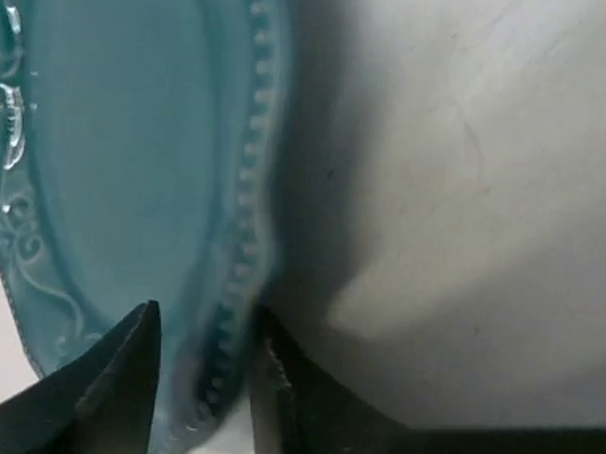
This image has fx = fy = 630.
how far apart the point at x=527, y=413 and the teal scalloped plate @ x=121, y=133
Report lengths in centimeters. 13.2 cm
